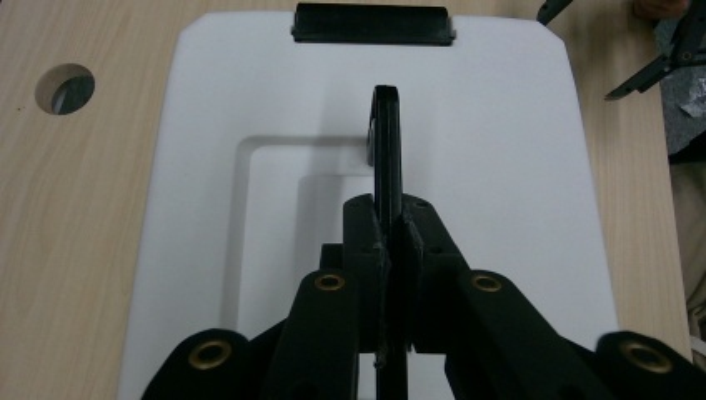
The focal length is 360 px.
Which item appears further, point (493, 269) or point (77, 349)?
point (77, 349)

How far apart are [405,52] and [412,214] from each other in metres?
0.091

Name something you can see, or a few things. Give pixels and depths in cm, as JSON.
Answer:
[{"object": "thin handle", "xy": [388, 150], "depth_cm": 10.5}, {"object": "smooth white lid", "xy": [250, 100], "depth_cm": 14.4}]

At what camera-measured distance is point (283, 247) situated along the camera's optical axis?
5.02 inches

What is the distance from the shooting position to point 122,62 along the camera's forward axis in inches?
12.47

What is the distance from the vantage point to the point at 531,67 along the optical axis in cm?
15.5

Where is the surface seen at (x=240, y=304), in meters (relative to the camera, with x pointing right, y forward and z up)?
(-0.036, 0.119, -0.035)

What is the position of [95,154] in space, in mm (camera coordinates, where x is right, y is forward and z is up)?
(-210, 294, 37)

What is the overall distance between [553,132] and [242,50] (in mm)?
133

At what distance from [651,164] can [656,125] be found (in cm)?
3.7

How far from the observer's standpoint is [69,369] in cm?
25.2

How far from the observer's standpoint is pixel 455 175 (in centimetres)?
13.5

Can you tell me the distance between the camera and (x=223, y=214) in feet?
0.411

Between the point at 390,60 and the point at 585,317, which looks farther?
the point at 390,60

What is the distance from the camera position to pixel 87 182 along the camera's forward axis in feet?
0.945

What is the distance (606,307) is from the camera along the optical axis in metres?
0.116

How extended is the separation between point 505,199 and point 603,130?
24.3 centimetres

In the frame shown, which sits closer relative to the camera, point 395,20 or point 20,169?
point 395,20
